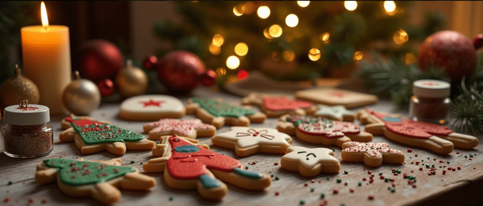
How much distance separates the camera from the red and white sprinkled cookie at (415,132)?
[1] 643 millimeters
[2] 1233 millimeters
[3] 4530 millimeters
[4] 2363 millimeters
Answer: 1
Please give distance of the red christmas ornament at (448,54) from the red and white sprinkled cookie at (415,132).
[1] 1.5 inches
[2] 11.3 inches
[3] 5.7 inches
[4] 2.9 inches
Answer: 3
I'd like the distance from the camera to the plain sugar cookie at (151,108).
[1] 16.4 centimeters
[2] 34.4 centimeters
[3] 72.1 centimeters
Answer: 3
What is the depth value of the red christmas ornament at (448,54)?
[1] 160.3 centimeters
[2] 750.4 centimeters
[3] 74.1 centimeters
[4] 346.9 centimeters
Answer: 3
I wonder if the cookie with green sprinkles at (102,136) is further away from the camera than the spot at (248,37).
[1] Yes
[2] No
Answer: 2
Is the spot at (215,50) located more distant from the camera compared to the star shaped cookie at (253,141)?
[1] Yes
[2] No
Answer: 1
